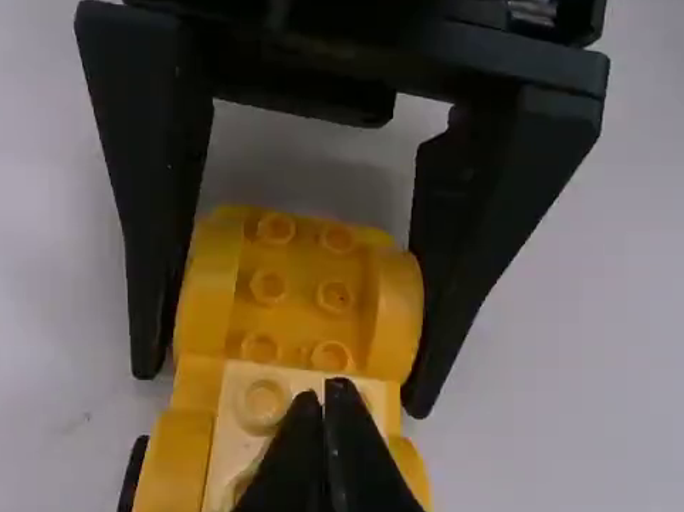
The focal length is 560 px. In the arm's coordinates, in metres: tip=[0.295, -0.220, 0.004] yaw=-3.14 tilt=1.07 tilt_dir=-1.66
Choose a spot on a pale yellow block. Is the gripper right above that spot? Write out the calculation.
Pale yellow block: pixel (260, 399)
Spot straight below the gripper: (292, 467)
Offset right in the picture ≈ -0.010 m
Offset up in the picture ≈ 0.005 m
Picture right, in the arm's axes = (cos(yaw), sin(yaw)) = (cos(-3.14), sin(-3.14)) = (-1.000, -0.002)
Picture up, in the arm's axes = (-sin(yaw), cos(yaw)) = (0.002, -1.000)
Move = offset right × picture right + offset up × picture up = -0.010 × (-1.000, -0.002) + 0.005 × (0.002, -1.000) = (0.010, -0.005) m
Goal = tip + move = (0.295, -0.220) + (0.010, -0.005) = (0.305, -0.225) m
Length of the move = √(0.010² + (-0.005)²) = 0.011 m
Lined up (within 0.02 m)? 0.011 < 0.02, so yes
